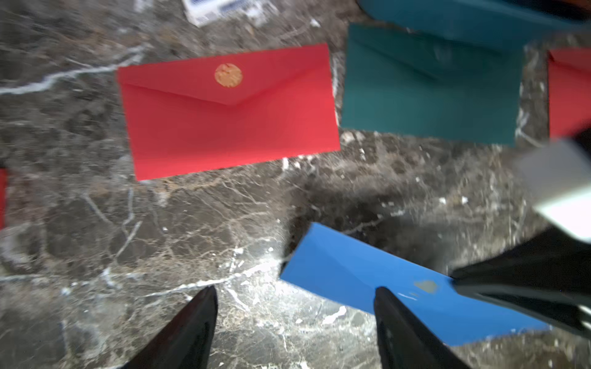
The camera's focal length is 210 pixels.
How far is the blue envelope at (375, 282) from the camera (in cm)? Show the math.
Real size ≈ 20.6 cm
Endpoints: (295, 250), (501, 334)
Size in the image = √((501 - 295)² + (334 - 250)²) = 222 px
Distance = focal length · real size / size in the image = 210 · 20.6 / 222 = 19.5 cm
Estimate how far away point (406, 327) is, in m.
0.069
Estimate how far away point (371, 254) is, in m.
0.169
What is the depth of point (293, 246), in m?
0.235
